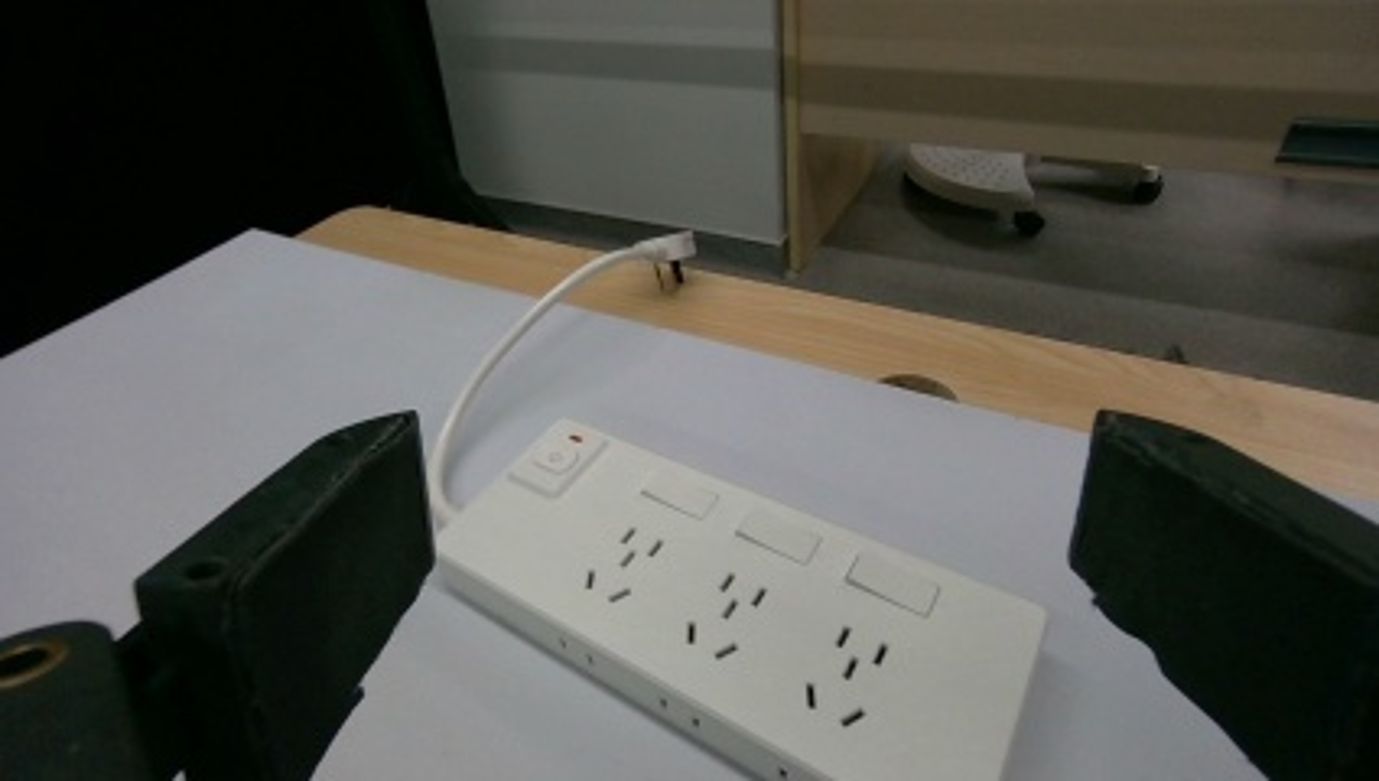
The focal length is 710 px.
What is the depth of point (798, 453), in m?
0.330
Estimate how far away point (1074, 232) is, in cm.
161.2
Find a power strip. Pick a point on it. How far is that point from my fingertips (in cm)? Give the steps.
Where the fingertips would meet: pixel (744, 431), depth ≈ 11.2 cm
Power strip: pixel (733, 626), depth ≈ 23.7 cm
Forward = object depth − fingertip depth = 23.7 − 11.2 = 12.5 cm
Right of the fingertips ≈ 0.6 cm
Down from the fingertips ≈ 7.3 cm
Total distance = √(forward² + right² + down²) = √(12.5² + 0.6² + 7.3²) = 14.5 cm
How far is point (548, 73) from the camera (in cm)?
156.4
